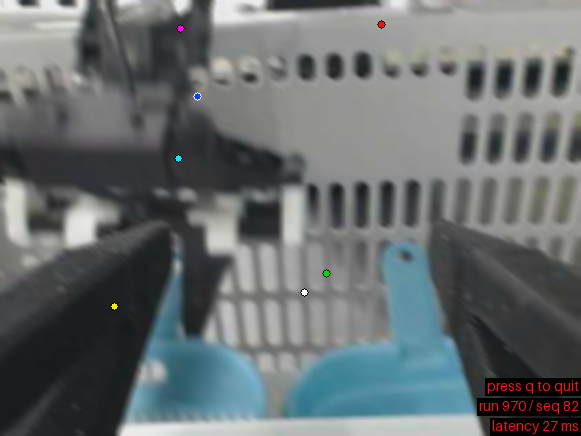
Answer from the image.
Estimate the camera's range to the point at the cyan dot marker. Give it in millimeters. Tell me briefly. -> Roughly 359 mm.
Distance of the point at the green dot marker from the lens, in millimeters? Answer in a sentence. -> Its depth is about 497 mm.
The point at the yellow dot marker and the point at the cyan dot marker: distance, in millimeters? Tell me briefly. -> About 239 mm, straight-line.
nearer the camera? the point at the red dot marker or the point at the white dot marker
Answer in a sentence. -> The point at the red dot marker is closer to the camera.
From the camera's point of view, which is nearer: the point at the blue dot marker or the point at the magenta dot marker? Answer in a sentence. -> The point at the magenta dot marker is the nearer one.
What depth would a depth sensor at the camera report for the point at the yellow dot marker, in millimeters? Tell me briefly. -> Approximately 123 mm.
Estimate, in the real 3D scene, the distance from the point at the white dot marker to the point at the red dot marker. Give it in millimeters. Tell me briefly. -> Somewhere around 160 mm.
